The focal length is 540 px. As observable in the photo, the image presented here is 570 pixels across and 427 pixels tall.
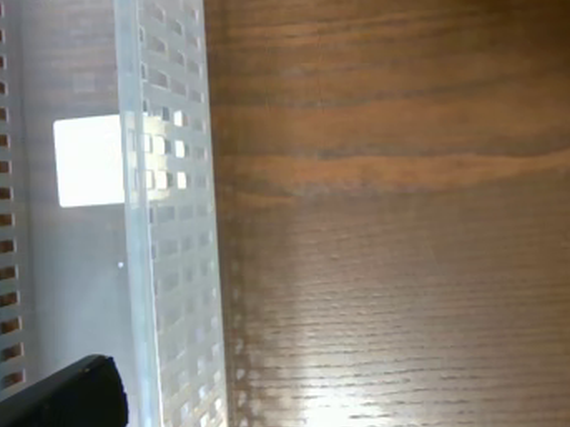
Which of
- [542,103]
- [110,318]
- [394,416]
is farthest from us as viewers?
[110,318]

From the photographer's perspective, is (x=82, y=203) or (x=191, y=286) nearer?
(x=191, y=286)

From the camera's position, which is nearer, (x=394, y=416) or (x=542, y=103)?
(x=542, y=103)

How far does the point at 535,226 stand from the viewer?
0.799ft

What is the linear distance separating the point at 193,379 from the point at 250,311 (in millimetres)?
51

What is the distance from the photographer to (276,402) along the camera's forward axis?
0.28 meters

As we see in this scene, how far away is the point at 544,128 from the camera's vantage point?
0.788 ft

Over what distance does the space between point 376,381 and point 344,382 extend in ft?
0.05

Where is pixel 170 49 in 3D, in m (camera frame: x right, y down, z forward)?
(-0.047, -0.069, 0.235)

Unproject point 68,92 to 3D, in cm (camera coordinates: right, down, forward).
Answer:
(-11.2, -6.4, 30.2)

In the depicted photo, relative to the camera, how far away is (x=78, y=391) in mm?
88

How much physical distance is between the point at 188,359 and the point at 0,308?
0.386ft

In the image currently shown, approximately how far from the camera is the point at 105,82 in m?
0.30

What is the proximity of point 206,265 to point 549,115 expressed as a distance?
0.18 m

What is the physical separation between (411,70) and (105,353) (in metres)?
0.22

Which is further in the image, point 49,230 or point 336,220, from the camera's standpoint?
point 49,230

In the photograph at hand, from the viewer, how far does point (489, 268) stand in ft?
0.82

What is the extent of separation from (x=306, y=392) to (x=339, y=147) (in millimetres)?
126

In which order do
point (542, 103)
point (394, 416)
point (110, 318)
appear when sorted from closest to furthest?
point (542, 103) < point (394, 416) < point (110, 318)

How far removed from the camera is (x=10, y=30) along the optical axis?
0.994 feet

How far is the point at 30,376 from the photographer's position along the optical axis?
0.31 metres

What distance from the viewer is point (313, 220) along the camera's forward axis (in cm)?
27.2

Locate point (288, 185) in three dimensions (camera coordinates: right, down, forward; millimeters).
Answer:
(3, -14, 275)
